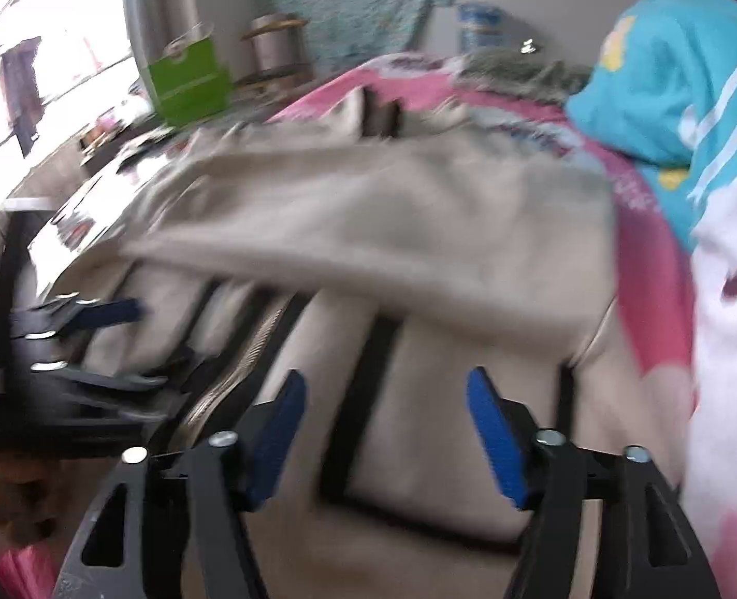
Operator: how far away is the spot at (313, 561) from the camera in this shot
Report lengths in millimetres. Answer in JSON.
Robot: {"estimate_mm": 88}
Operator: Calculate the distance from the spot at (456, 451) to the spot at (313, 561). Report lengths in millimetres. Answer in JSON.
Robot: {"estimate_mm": 73}
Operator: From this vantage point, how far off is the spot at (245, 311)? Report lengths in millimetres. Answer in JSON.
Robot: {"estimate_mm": 166}
